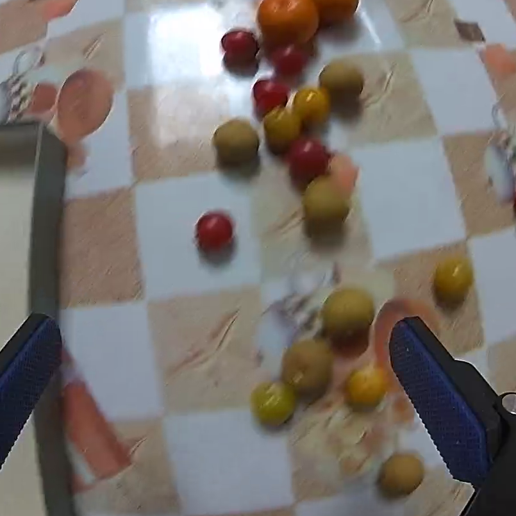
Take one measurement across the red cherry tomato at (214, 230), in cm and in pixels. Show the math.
True size ≈ 2.1 cm
Edge pixels: (214, 211), (214, 252)
Apparent size = 252 − 211 = 41 px
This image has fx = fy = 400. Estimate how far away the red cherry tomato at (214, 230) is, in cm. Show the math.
Depth = focal length × true size / apparent size = 400 × 2.1 / 41 = 20.5 cm
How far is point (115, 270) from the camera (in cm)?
21.5
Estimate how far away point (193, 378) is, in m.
0.196
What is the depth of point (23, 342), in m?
0.088
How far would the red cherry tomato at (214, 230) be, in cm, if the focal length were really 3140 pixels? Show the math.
Depth = focal length × true size / apparent size = 3140 × 2.1 / 41 = 160.8 cm
